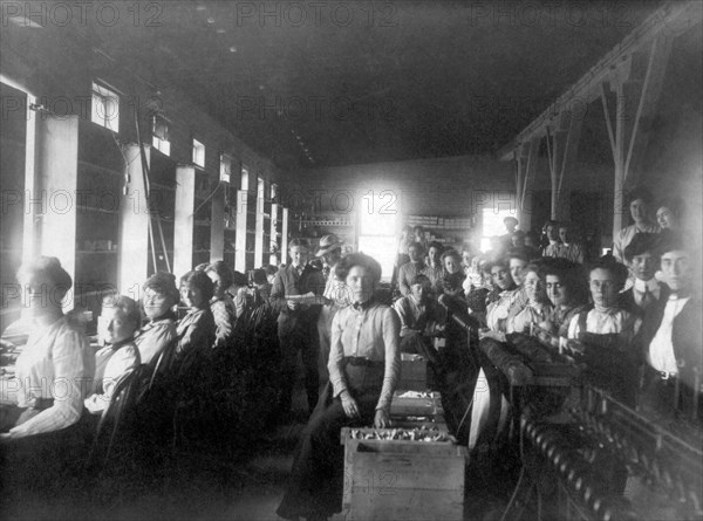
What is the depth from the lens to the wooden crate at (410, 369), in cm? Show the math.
Edges: (412, 354), (412, 391)
Physical size parallel to the image plane ≈ 25.2 cm
Size in pixels = 391 - 354 = 37 px
Focal length ≈ 600 px
Depth = focal length · physical size / size in pixels = 600 · 25.2 / 37 = 408.6 cm
